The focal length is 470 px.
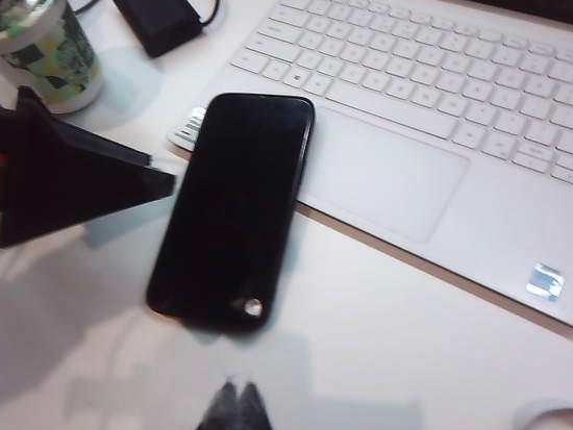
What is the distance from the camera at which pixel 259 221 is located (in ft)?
0.984

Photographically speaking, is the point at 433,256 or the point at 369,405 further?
the point at 433,256

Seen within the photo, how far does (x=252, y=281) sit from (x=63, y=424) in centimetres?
13.5

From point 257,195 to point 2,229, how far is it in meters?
0.146

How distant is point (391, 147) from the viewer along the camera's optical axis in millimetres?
321

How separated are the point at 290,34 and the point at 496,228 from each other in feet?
0.736

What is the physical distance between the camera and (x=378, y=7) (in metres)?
0.385

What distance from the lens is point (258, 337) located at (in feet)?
0.918

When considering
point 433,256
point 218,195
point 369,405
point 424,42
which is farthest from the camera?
point 424,42

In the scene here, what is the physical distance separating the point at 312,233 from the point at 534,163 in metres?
0.145

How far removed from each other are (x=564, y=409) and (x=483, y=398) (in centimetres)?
3.7

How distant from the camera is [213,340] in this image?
283mm

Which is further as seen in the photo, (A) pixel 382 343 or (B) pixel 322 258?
(B) pixel 322 258

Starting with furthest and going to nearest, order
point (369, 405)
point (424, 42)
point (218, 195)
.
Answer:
point (424, 42), point (218, 195), point (369, 405)

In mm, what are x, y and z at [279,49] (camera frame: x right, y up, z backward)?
(-6, 135, -383)

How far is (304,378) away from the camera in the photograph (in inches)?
10.43

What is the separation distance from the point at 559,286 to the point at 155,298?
0.231 metres

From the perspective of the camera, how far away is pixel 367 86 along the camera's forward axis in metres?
0.348

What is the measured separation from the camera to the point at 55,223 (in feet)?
0.783

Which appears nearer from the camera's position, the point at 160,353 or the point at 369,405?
the point at 369,405

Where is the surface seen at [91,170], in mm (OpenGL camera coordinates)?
(-99, 23, -240)

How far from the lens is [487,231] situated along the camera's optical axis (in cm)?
28.2

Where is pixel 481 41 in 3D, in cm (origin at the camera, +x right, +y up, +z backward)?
(14.4, 12.8, -35.0)
